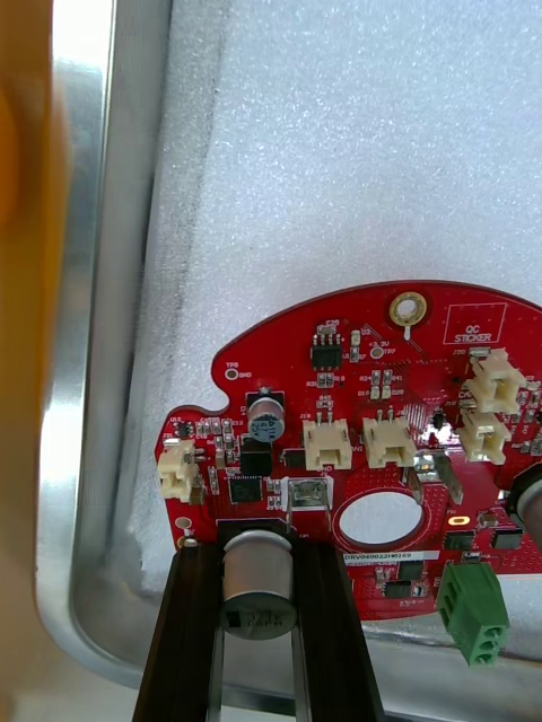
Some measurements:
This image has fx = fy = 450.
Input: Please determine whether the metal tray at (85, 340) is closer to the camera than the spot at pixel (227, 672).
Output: yes
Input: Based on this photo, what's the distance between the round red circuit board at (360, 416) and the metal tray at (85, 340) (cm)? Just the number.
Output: 6.5
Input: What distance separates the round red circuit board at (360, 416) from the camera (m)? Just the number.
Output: 0.103
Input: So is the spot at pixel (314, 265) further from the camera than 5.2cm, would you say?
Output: yes
